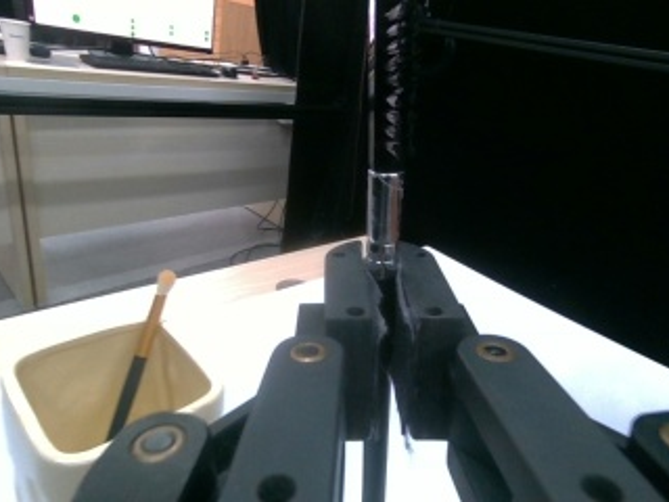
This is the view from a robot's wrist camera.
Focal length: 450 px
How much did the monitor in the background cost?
Can't tell from the photo.
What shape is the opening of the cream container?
Square with rounded corners.
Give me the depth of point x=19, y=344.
15 inches
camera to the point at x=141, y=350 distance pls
10 inches
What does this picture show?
A black robotic gripper holds a thin, dark upright object with a silvery band over a white surface, beside a cream container with a small brush in it, with a desk and monitor in the background.
